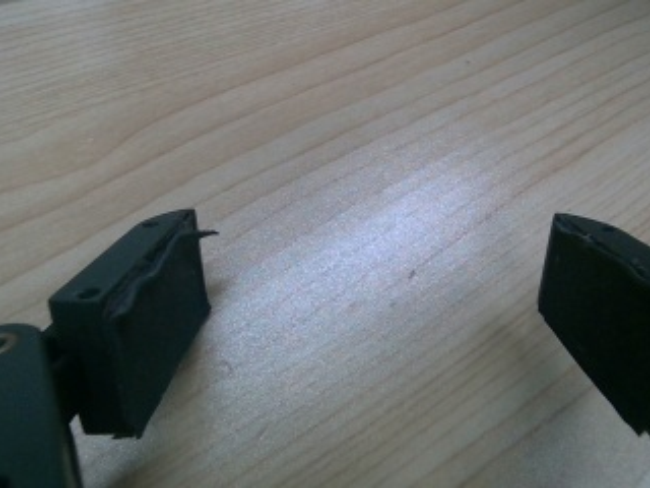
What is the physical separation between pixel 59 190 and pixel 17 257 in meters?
0.020

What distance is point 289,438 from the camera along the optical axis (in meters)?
0.093

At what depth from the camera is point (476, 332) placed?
10.7cm

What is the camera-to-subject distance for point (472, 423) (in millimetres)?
97

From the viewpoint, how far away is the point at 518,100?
0.475ft

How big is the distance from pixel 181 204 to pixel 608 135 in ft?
0.447

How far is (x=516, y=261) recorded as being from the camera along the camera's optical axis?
0.383ft

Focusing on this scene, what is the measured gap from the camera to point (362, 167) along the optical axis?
126 mm

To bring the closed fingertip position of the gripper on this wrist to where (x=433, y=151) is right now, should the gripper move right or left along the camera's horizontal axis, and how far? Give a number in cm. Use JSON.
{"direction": "right", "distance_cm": 1.8}

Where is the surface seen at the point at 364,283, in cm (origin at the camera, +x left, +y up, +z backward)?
(-1.0, -1.0, -11.0)

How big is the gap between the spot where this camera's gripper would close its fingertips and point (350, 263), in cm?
0.9

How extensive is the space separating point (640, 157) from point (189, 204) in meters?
0.141

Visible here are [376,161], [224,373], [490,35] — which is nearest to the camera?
[224,373]

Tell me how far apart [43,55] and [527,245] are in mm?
151

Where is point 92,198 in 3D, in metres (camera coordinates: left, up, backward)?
(0.059, 0.012, -0.114)

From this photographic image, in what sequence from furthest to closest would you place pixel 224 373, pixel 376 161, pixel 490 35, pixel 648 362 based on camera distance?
1. pixel 490 35
2. pixel 376 161
3. pixel 224 373
4. pixel 648 362

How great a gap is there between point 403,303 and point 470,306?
1.7 cm

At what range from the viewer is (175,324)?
79 mm

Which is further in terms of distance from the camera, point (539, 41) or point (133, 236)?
point (539, 41)

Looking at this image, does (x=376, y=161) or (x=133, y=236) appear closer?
(x=133, y=236)

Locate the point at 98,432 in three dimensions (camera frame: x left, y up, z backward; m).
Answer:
(0.034, -0.028, -0.068)

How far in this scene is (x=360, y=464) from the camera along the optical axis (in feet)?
0.300

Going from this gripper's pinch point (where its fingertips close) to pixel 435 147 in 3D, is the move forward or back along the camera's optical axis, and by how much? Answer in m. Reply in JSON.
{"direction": "forward", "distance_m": 0.021}

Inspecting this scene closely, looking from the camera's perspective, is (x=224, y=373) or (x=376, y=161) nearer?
(x=224, y=373)

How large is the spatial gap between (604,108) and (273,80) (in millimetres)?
113

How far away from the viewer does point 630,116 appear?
0.146m

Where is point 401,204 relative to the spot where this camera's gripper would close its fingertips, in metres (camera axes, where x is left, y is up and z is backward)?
(-0.006, 0.013, -0.011)
